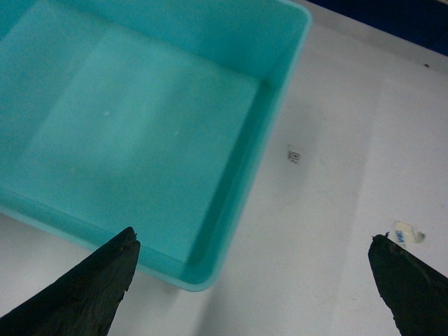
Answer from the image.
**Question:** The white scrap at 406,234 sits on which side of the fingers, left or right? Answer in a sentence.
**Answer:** Relative to my fingers, the white scrap at 406,234 is on my right.

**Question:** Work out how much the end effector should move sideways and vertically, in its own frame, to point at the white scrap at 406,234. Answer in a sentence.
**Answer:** The alignment correction needed for the white scrap at 406,234 in the gripper's own frame is 17.5 centimetres right and 13.2 centimetres down.

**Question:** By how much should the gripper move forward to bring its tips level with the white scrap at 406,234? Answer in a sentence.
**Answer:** For the fingertips to be even with the white scrap at 406,234, the arm must advance 14.9 centimetres.

